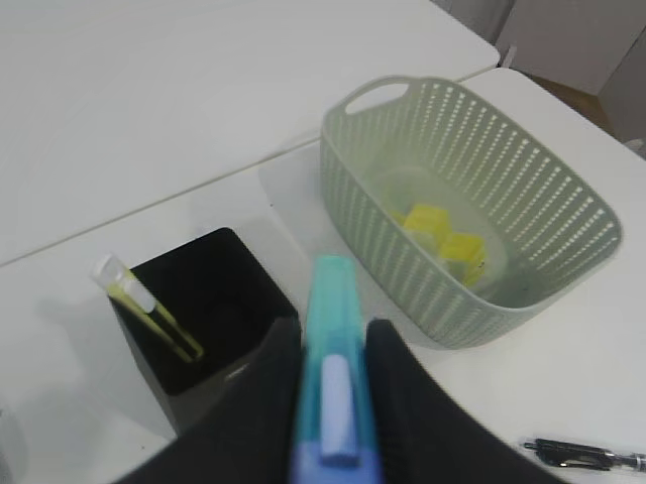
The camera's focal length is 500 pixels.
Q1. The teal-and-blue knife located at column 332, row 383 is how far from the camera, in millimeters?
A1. 90 mm

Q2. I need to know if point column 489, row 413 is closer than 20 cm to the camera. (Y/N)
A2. N

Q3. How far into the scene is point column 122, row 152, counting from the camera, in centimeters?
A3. 45.5 cm

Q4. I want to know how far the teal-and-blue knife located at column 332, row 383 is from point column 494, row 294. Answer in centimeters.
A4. 34.9 cm

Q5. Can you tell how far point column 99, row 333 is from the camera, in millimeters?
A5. 346 mm

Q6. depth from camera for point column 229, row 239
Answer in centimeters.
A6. 28.8 cm

